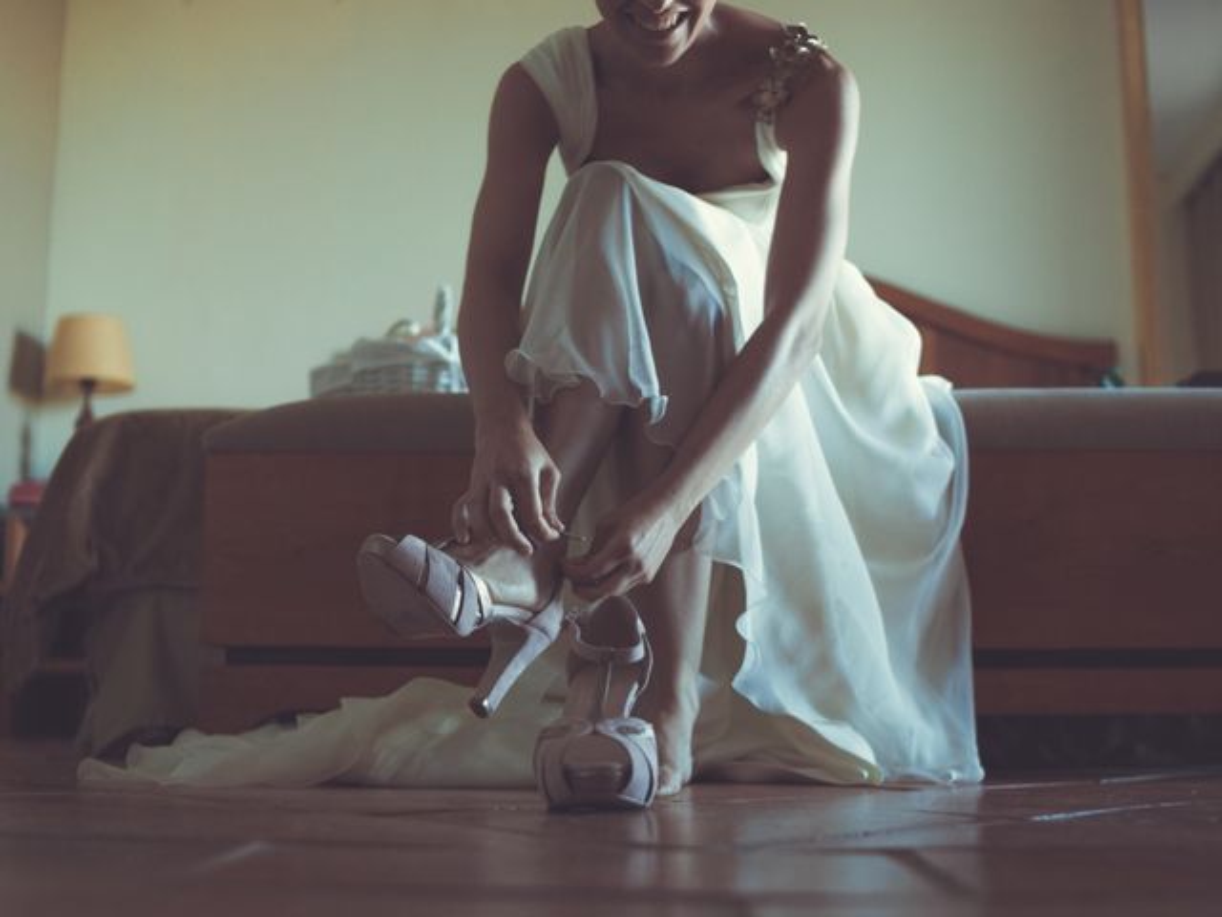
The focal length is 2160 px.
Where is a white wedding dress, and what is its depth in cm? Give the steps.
Location: (768, 526)
Edges: (531, 778), (844, 266)
Size in the image = sqrt((844 - 531)^2 + (778 - 266)^2) = 600 px
Physical size ≈ 67.3 cm
Distance = focal length * physical size / size in the image = 2160 * 67.3 / 600 = 242.3 cm
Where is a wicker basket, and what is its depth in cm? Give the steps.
Location: (392, 367)
Edges: (310, 379), (457, 360)
Size in the image = sqrt((457 - 310)^2 + (379 - 360)^2) = 148 px
Physical size ≈ 29.0 cm
Distance = focal length * physical size / size in the image = 2160 * 29.0 / 148 = 423.2 cm
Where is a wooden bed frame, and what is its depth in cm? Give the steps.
Location: (415, 488)
Edges: (209, 556), (1217, 518)
Size in the image = sqrt((1217 - 209)^2 + (556 - 518)^2) = 1009 px
Physical size ≈ 128.8 cm
Distance = focal length * physical size / size in the image = 2160 * 128.8 / 1009 = 275.7 cm
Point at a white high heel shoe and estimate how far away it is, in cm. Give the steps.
Location: (602, 717)
Edges: (590, 807), (615, 597)
Size in the image = sqrt((615 - 590)^2 + (807 - 597)^2) = 211 px
Physical size ≈ 19.9 cm
Distance = focal length * physical size / size in the image = 2160 * 19.9 / 211 = 203.7 cm
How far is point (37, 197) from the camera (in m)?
5.759
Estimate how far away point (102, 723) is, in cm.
302.4
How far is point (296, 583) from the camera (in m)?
2.750
